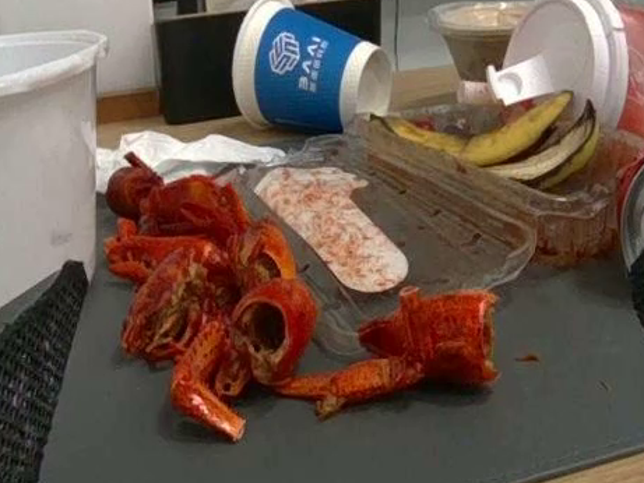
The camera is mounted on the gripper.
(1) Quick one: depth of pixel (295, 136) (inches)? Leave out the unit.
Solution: 23.6
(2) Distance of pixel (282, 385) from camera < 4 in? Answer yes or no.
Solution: No
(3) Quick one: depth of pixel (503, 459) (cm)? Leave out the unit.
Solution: 20.0
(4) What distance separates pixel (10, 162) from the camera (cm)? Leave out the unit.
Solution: 24.9
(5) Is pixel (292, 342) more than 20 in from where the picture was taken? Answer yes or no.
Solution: No
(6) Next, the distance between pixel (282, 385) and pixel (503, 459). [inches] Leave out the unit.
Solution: 3.1
